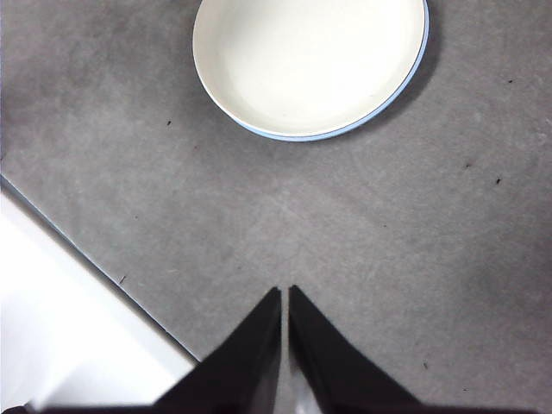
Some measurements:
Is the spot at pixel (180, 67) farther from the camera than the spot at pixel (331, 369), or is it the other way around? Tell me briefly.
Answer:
The spot at pixel (180, 67) sits farther back.
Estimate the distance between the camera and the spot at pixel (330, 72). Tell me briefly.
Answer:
Around 35.1 cm.
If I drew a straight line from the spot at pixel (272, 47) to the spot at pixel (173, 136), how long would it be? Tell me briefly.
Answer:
I'd say 13.0 cm.
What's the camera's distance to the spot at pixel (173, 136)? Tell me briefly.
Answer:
Close to 38.7 cm.
